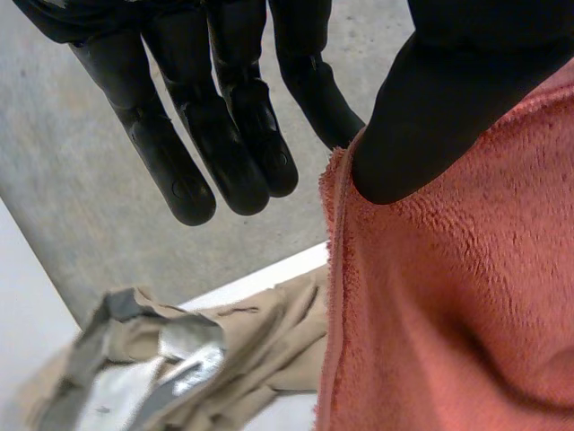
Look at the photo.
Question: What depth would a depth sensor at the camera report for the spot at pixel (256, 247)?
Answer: Maybe 69.6 cm.

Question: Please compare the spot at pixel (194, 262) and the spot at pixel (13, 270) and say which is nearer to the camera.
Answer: Pretty sure it's the spot at pixel (13, 270).

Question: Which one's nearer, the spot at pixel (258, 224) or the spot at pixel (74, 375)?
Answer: Closer: the spot at pixel (74, 375)

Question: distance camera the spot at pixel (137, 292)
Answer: 45.2 cm or so.

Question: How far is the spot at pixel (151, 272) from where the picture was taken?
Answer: That's 66.5 cm.

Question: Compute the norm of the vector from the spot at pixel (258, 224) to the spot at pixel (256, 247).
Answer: It comes to 4.7 cm.

